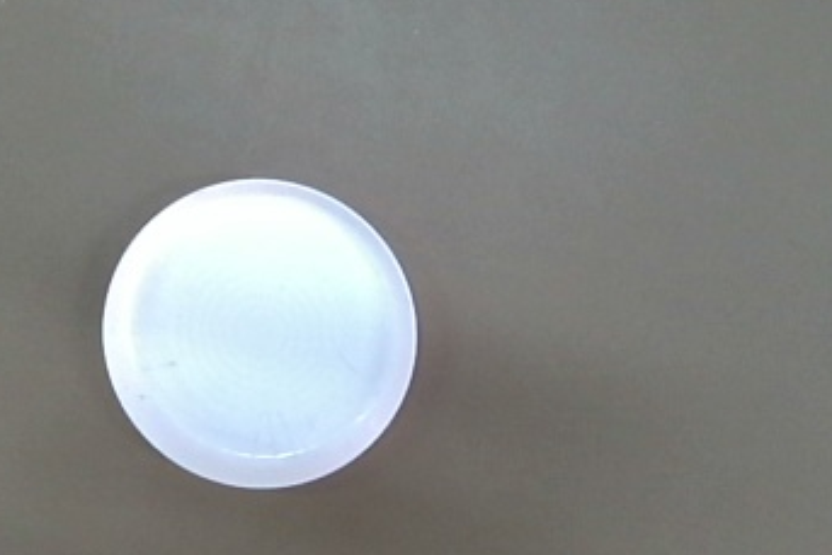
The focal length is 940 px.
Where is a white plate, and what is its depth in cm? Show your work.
Position in the image: (258, 309)
Endpoints: (103, 333), (416, 333)
Apparent span = 416 − 103 = 313 px
True span ≈ 18.5 cm
Distance = focal length × true span / apparent span = 940 × 18.5 / 313 = 55.6 cm
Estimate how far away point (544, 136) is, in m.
0.538
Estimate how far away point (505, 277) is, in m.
0.553
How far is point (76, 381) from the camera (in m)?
0.584
